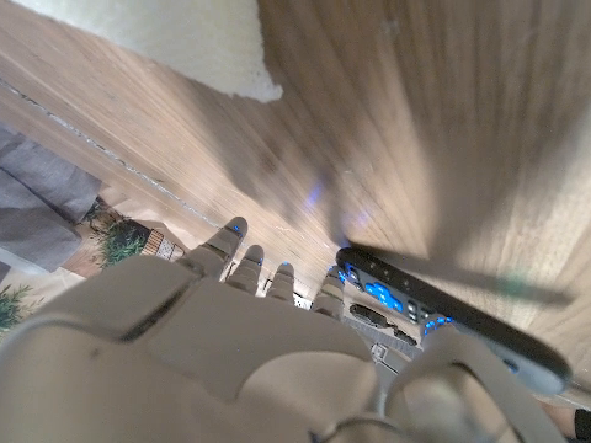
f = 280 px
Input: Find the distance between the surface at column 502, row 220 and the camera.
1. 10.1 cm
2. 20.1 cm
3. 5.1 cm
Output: 1.
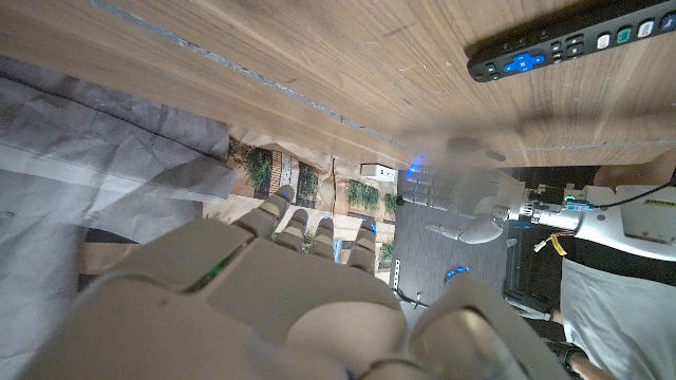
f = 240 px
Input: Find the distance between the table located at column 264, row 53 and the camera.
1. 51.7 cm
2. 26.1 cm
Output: 2.
